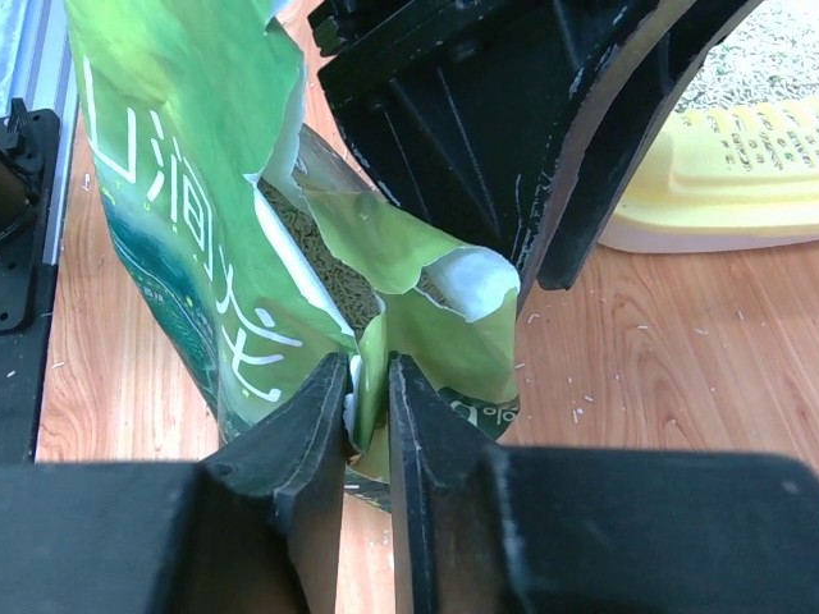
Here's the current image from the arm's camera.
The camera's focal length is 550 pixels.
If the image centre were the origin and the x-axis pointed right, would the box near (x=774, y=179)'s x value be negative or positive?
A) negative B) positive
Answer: B)
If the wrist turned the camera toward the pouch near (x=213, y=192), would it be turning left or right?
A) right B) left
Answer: B)
